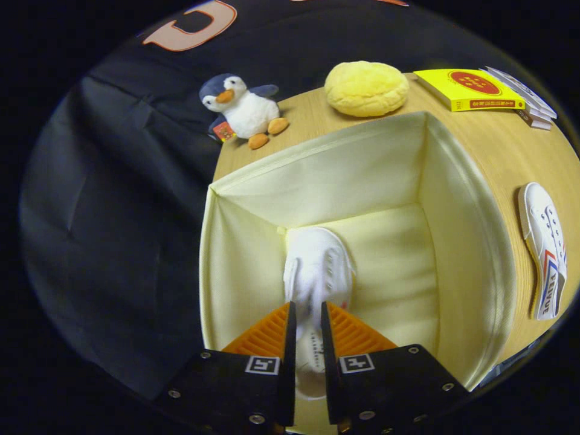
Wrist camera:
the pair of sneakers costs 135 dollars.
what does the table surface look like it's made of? light-coloured wood
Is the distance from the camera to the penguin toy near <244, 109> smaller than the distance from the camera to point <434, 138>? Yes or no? No.
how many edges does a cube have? 12 edges
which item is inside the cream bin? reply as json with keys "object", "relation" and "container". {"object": "white shoe", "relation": "in", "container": "cream bin"}
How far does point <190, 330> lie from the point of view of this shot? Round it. I'd say 57 cm.
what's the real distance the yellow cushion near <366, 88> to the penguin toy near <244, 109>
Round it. Looks like 24 cm.
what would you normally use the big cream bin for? it's normally used for storing or carrying things.
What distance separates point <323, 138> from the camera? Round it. That's 13 cm.
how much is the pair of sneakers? 135 dollars
